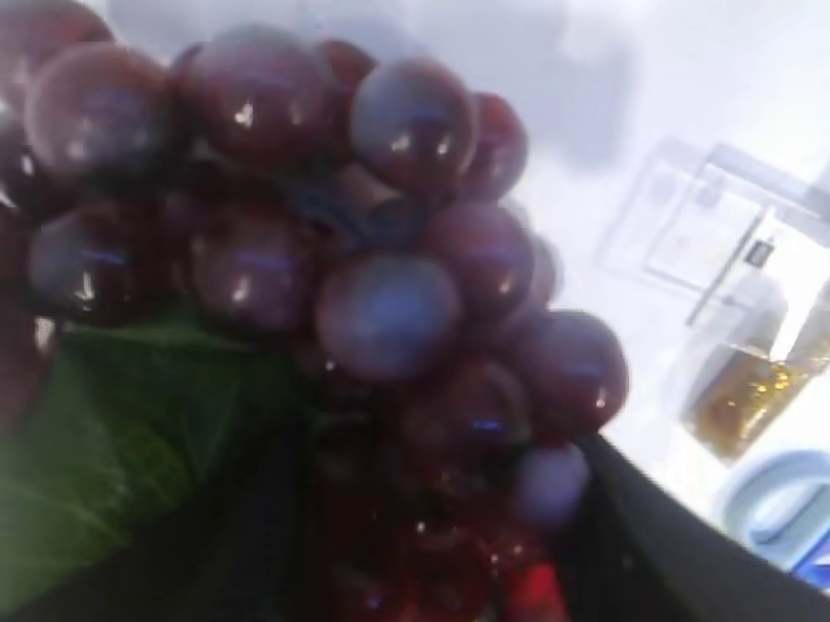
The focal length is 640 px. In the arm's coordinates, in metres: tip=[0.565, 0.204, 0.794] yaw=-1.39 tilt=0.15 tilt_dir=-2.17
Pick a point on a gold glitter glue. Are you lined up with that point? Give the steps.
Gold glitter glue: at (739, 402)
Going straight down, the gripper lands at: (427, 457)
Error right in the image ≈ 0.076 m
Error up in the image ≈ -0.008 m, after correcting for the viewing angle (in raw pixels, the point is above the landing spot)
Image right, in the arm's axes = (cos(yaw), sin(yaw)) = (cos(-1.39), sin(-1.39)) = (0.180, -0.984)
Image up, in the arm's axes = (-sin(yaw), cos(yaw)) = (0.984, 0.180)
Move = error right × image right + error up × image up = 0.076 × (0.180, -0.984) + (-0.008) × (0.984, 0.180) = (0.006, -0.076) m
New position = tip + move = (0.565, 0.204) + (0.006, -0.076) = (0.571, 0.128) m
Distance to move = √(0.006² + (-0.076)²) = 0.076 m
Lined up (within 0.02 m)? 0.076 ≥ 0.02, so no
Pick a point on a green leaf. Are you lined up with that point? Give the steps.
Green leaf: at (117, 454)
Going straight down, the gripper lands at: (427, 457)
Error right in the image ≈ -0.046 m
Error up in the image ≈ 0.021 m
Image right, in the arm's axes = (cos(yaw), sin(yaw)) = (cos(-1.39), sin(-1.39)) = (0.180, -0.984)
Image up, in the arm's axes = (-sin(yaw), cos(yaw)) = (0.984, 0.180)
Move = error right × image right + error up × image up = -0.046 × (0.180, -0.984) + 0.021 × (0.984, 0.180) = (0.012, 0.049) m
New position = tip + move = (0.565, 0.204) + (0.012, 0.049) = (0.577, 0.253) m
Distance to move = √(0.012² + 0.049²) = 0.050 m
Lined up (within 0.02 m)? 0.050 ≥ 0.02, so no
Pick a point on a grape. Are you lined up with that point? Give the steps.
Grape: at (389, 311)
Going straight down, the gripper lands at: (427, 457)
Error right in the image ≈ -0.007 m
Error up in the image ≈ 0.043 m
Image right, in the arm's axes = (cos(yaw), sin(yaw)) = (cos(-1.39), sin(-1.39)) = (0.180, -0.984)
Image up, in the arm's axes = (-sin(yaw), cos(yaw)) = (0.984, 0.180)
Move = error right × image right + error up × image up = -0.007 × (0.180, -0.984) + 0.043 × (0.984, 0.180) = (0.041, 0.015) m
New position = tip + move = (0.565, 0.204) + (0.041, 0.015) = (0.606, 0.219) m
Distance to move = √(0.041² + 0.015²) = 0.044 m
Lined up (within 0.02 m)? 0.044 ≥ 0.02, so no
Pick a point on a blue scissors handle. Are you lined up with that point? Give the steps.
Blue scissors handle: at (785, 504)
Going straight down, the gripper lands at: (427, 457)
Error right in the image ≈ 0.104 m
Error up in the image ≈ -0.052 m
Image right, in the arm's axes = (cos(yaw), sin(yaw)) = (cos(-1.39), sin(-1.39)) = (0.180, -0.984)
Image up, in the arm's axes = (-sin(yaw), cos(yaw)) = (0.984, 0.180)
Move = error right × image right + error up × image up = 0.104 × (0.180, -0.984) + (-0.052) × (0.984, 0.180) = (-0.032, -0.112) m
New position = tip + move = (0.565, 0.204) + (-0.032, -0.112) = (0.533, 0.092) m
Distance to move = √((-0.032)² + (-0.112)²) = 0.116 m
Lined up (within 0.02 m)? 0.116 ≥ 0.02, so no
